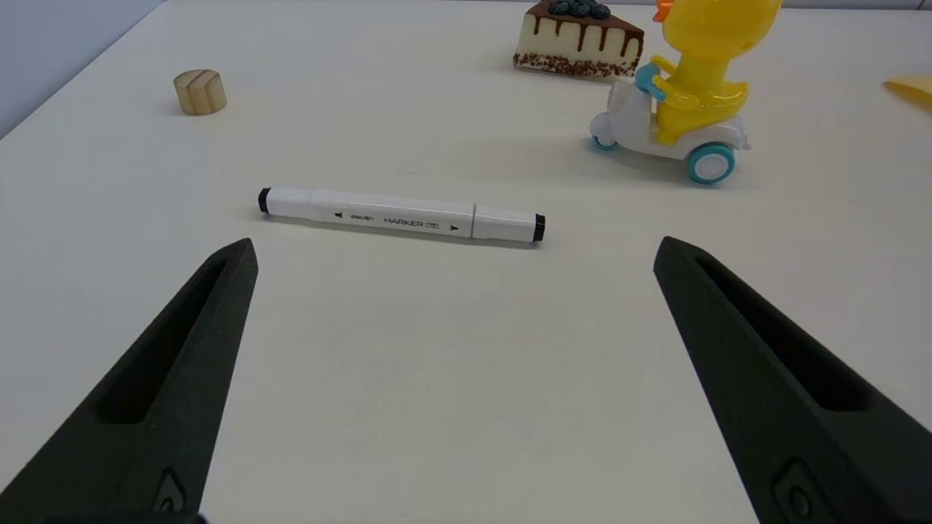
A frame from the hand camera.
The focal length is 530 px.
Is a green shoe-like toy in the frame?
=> no
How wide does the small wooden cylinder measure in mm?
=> about 33 millimeters
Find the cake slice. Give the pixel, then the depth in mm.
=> (578, 35), 404 millimeters
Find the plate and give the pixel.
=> not in frame
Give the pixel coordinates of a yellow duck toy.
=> (690, 92)
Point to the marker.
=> (399, 215)
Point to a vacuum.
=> not in view
